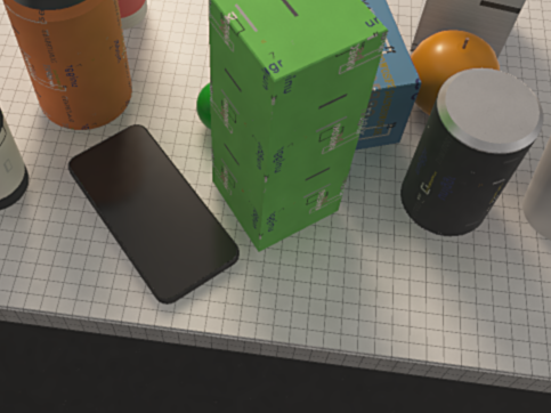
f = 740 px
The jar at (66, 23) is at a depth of 48 cm.
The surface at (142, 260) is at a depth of 53 cm.
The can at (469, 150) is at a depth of 46 cm.
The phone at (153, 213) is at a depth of 55 cm.
